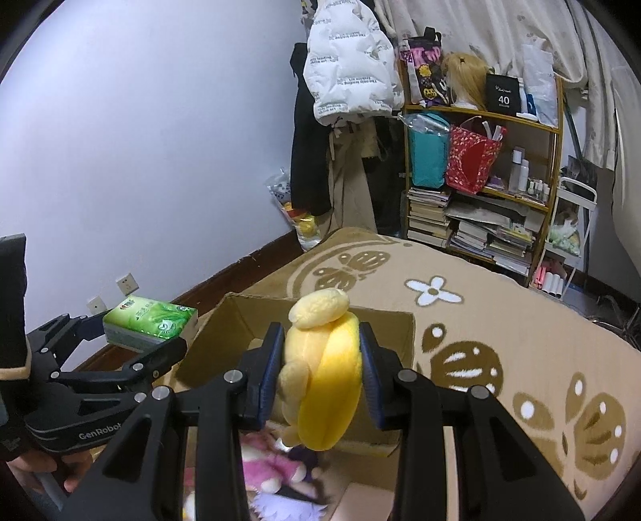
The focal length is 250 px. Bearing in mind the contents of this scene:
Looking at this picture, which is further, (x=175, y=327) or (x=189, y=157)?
(x=189, y=157)

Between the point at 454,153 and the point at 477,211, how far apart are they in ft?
0.988

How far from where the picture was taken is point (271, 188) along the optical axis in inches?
45.28

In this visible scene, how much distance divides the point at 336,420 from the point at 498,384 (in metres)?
0.303

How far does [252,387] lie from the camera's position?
0.071 meters

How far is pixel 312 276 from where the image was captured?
531mm

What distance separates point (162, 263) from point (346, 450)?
3.607 feet

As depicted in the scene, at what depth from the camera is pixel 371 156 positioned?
104.9 cm

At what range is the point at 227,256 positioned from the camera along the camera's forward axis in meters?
1.220

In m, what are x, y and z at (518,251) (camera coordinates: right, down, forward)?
(0.890, -0.066, 0.842)

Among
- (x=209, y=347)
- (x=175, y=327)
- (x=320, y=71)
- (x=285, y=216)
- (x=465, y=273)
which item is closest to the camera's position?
(x=175, y=327)

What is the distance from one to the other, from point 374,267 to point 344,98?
58.0 cm

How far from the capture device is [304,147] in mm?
997

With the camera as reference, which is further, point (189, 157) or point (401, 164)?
point (401, 164)

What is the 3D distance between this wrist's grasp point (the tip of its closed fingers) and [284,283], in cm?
40.6

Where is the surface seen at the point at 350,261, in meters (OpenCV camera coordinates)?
(0.069, -0.012, 0.555)

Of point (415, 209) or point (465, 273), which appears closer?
point (465, 273)

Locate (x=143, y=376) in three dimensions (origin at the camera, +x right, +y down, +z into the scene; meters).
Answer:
(-0.102, 0.064, 0.105)

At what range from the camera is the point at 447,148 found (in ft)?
2.630

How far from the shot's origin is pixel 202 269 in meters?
1.145

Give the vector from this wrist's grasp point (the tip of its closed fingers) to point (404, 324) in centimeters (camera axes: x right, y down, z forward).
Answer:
(9.4, 2.9, 13.2)

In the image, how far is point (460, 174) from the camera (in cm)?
80.5

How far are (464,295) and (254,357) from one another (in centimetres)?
42.8

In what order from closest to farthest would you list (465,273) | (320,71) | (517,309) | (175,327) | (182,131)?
(175,327) < (517,309) < (465,273) < (320,71) < (182,131)

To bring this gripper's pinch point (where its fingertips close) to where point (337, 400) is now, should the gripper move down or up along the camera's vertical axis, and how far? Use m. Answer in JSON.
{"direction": "down", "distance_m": 0.020}

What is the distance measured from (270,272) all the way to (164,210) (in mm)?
691

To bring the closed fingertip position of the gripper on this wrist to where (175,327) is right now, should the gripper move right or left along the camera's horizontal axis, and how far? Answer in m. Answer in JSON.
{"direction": "left", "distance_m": 0.110}
